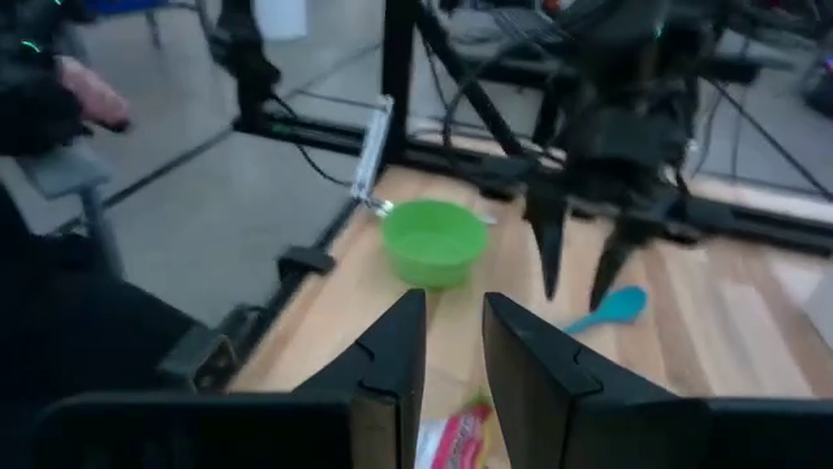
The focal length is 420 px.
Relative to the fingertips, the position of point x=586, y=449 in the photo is lower.
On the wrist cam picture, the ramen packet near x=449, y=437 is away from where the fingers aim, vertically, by 129 millimeters down.
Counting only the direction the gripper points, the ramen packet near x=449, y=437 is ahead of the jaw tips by 84 millimeters.
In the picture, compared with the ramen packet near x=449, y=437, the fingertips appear higher.
